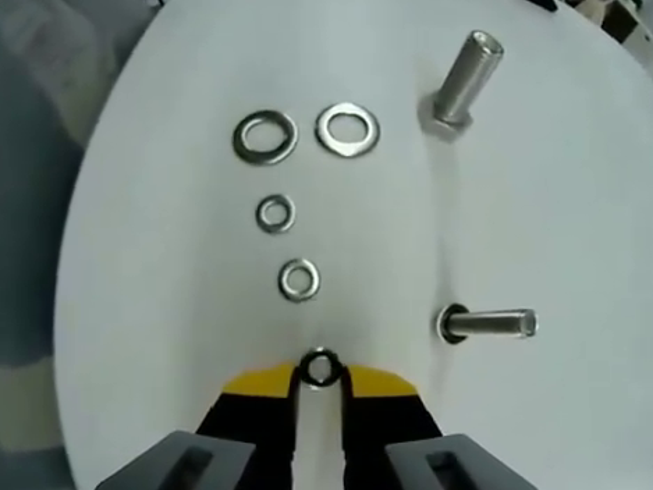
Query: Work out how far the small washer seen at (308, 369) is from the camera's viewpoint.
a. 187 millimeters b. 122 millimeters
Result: b
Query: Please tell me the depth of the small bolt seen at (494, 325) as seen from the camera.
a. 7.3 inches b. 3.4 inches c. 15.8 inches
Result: b
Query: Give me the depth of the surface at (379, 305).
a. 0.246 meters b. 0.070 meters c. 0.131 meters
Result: c
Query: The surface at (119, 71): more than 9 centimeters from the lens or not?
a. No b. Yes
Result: b
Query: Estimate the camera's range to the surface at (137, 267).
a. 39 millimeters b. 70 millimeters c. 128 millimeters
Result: c
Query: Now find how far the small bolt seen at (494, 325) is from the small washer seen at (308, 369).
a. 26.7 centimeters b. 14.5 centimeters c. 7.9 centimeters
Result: c
